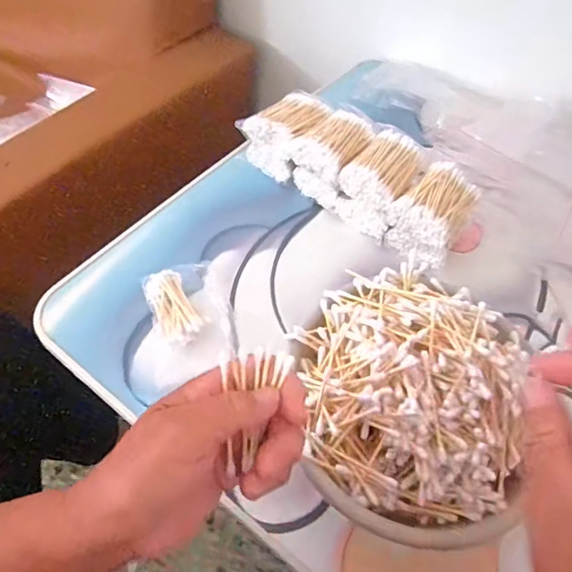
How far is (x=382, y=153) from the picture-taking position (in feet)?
1.573

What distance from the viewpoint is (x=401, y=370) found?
32.8 cm

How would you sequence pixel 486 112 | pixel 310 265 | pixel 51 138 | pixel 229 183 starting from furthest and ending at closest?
pixel 51 138 → pixel 486 112 → pixel 229 183 → pixel 310 265

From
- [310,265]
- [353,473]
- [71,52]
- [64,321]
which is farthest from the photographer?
[71,52]

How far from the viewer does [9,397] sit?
0.505 meters

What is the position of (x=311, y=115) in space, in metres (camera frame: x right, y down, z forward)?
(0.027, -0.180, 0.528)

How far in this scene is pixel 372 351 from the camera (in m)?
0.341

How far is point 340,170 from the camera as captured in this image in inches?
18.87

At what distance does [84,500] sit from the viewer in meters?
0.238

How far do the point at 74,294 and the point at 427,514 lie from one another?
0.345 m

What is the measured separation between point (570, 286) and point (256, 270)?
0.316 m

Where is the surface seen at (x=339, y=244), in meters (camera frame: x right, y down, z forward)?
(0.054, -0.042, 0.507)

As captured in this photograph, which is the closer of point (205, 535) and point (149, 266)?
point (149, 266)

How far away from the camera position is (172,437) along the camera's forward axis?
236mm

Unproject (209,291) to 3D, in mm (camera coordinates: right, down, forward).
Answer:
(-71, 5, 464)

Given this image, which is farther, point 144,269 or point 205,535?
point 205,535

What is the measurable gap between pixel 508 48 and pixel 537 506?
33.82 inches

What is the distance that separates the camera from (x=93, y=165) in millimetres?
584

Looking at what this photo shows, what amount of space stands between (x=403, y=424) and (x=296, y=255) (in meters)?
0.225

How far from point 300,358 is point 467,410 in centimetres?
11.9

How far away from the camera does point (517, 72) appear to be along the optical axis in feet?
2.833

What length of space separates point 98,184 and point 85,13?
1145 millimetres

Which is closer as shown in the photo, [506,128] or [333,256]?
[333,256]
